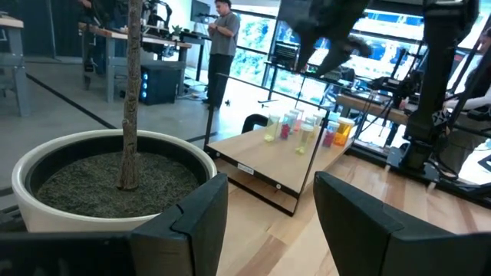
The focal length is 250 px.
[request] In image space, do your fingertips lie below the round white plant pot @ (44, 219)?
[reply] No.
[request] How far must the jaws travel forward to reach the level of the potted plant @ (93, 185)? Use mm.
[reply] Counting only the direction the gripper points, the potted plant @ (93, 185) is ahead of the jaw tips by 61 mm.
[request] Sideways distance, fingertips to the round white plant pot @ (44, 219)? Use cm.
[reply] Laterally, the round white plant pot @ (44, 219) lies away from the gripper tips by 11.8 cm left.
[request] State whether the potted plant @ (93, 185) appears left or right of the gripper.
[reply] In the photo, the potted plant @ (93, 185) is found to the left of the gripper.
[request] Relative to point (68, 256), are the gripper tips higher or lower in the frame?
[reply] The gripper tips are higher in the frame.
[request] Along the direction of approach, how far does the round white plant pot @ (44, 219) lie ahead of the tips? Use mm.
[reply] Looking down the gripper's axis, the fingertips are behind the round white plant pot @ (44, 219) by 11 mm.
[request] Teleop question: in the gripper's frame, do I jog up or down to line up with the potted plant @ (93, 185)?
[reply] In the gripper's frame, the vertical direction toward the potted plant @ (93, 185) is down.
